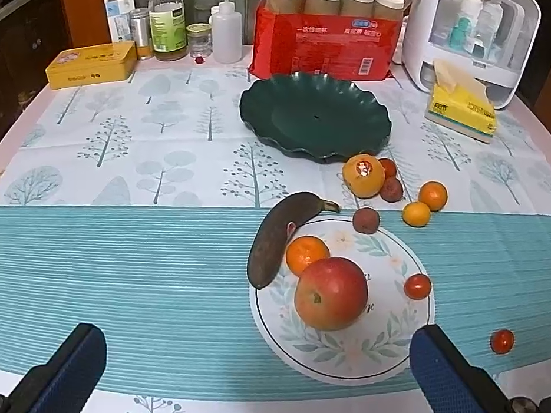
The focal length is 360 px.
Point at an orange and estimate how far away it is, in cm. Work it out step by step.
Location: (306, 253)
Opposite edges: (286, 264), (322, 241)
Apparent span = sqrt((322 - 286)^2 + (264 - 241)^2) = 43 px
Real span ≈ 4.4 cm
Distance from the camera = focal length * real span / apparent span = 360 * 4.4 / 43 = 36.8 cm
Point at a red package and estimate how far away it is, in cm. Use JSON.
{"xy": [326, 40], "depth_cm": 58.1}
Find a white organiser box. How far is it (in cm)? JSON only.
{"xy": [471, 28], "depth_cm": 58.3}
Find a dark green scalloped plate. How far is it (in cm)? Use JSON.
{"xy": [314, 114], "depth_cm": 56.9}
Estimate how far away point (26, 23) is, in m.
1.428
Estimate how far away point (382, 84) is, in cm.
66.9
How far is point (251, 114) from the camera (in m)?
0.550
